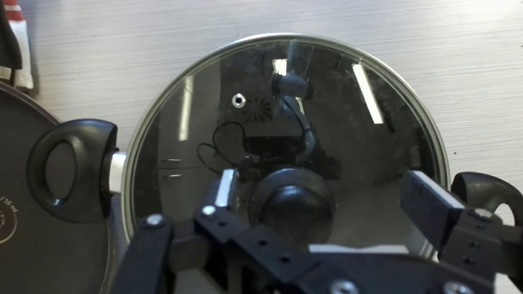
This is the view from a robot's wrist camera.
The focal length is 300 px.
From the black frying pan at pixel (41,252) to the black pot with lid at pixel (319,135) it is 33.2 cm.
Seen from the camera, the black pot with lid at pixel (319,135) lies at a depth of 21.9 cm.
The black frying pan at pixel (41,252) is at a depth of 33.2 cm.
